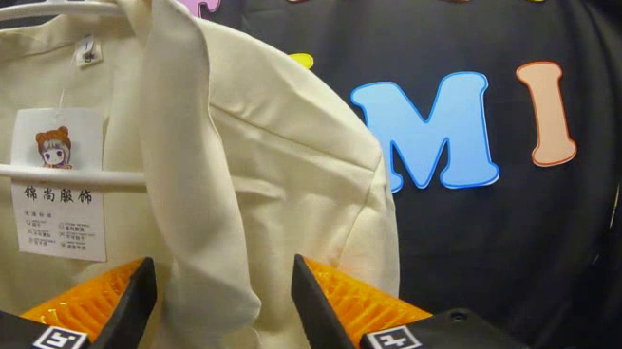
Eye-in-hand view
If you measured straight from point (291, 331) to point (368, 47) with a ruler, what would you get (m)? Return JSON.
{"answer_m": 0.701}

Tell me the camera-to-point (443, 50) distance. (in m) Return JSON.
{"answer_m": 0.630}

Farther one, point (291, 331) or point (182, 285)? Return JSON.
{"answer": "point (291, 331)"}

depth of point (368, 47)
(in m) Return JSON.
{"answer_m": 0.674}

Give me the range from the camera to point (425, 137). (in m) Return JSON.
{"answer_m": 0.650}

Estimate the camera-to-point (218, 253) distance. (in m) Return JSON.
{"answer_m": 0.098}

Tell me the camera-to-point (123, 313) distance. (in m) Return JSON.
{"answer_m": 0.077}

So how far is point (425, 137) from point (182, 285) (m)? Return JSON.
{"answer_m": 0.642}

